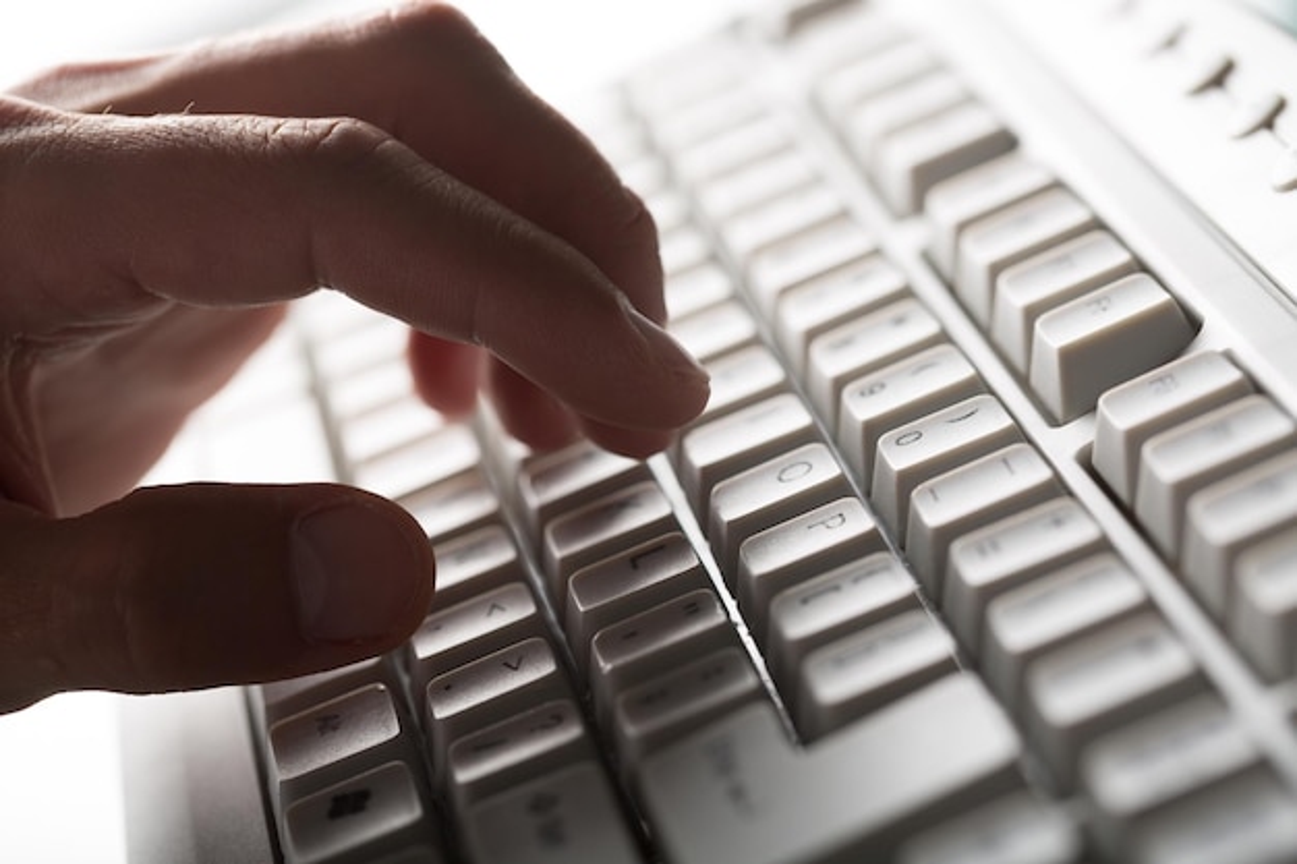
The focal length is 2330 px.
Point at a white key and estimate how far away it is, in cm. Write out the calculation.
Location: (1103, 686)
Opposite edges: (1028, 734), (1179, 641)
Size in pixels = √((1179 - 1028)² + (734 - 641)²) = 177 px
True size ≈ 1.6 cm
Depth = focal length × true size / size in pixels = 2330 × 1.6 / 177 = 21.1 cm
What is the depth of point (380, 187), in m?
0.25
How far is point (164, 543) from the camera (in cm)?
22.7
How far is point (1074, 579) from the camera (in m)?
0.22
